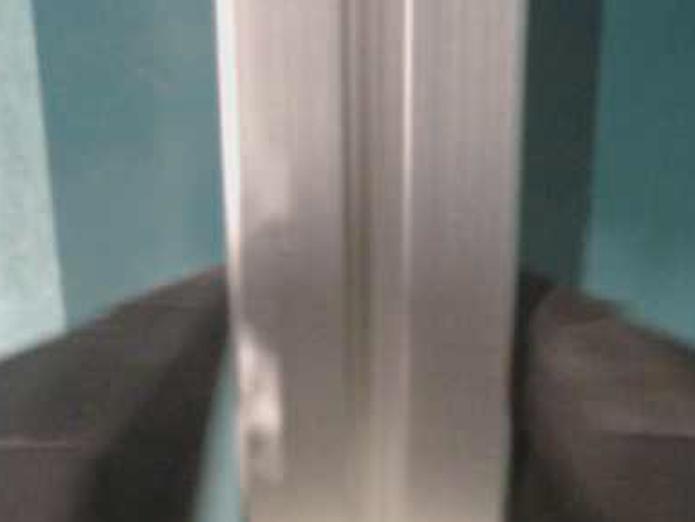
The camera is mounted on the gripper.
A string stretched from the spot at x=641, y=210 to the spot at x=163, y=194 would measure 3 inches.
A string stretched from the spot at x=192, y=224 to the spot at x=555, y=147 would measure 2 inches.
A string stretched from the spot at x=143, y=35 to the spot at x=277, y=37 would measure 2 inches.
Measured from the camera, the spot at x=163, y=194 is 7 inches away.
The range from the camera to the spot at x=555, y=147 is 7 inches.
